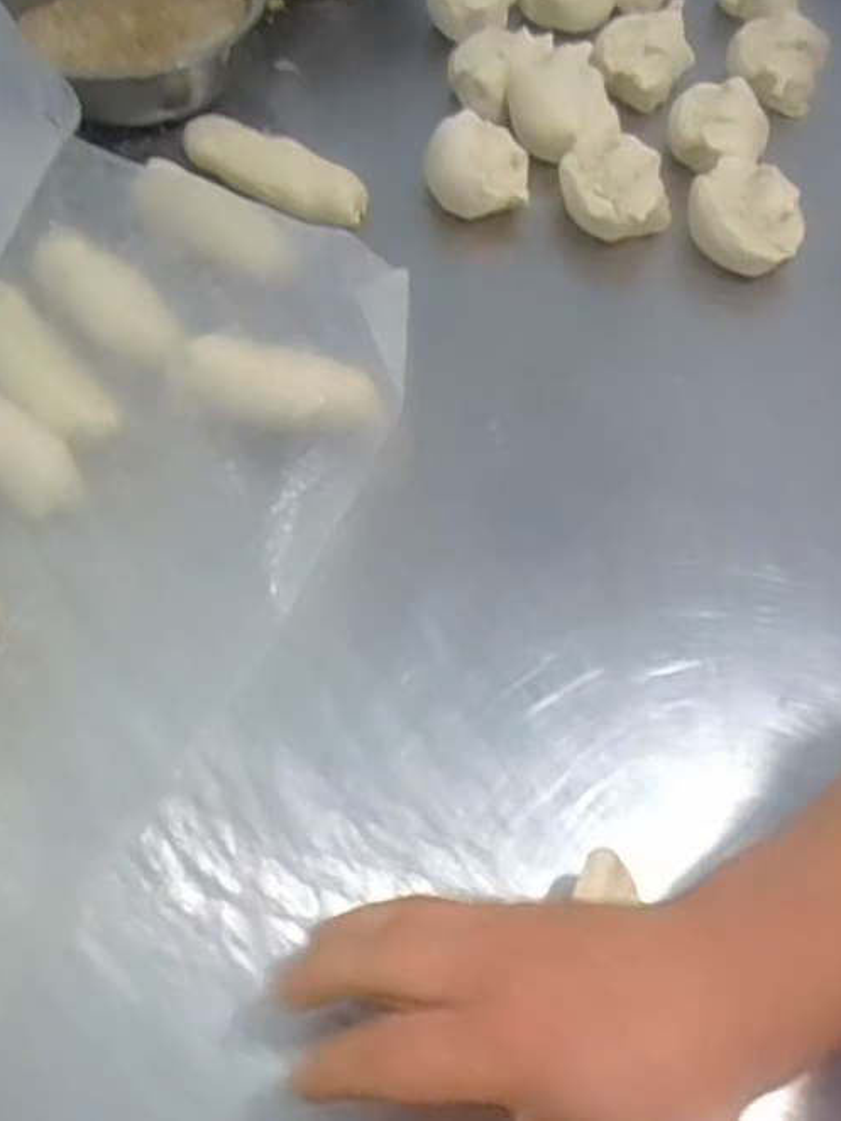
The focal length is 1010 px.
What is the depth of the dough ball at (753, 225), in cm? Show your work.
Edge pixels: (746, 160), (746, 278)
Actual span ≈ 7.6 cm
Span in pixels = 278 - 160 = 118 px
Distance from the camera = focal length * actual span / span in pixels = 1010 * 7.6 / 118 = 65.1 cm
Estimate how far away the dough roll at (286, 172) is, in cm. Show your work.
Edge pixels: (184, 130), (367, 210)
Actual span ≈ 13.3 cm
Span in pixels = sqrt((367 - 184)^2 + (210 - 130)^2) = 200 px
Distance from the camera = focal length * actual span / span in pixels = 1010 * 13.3 / 200 = 67.2 cm
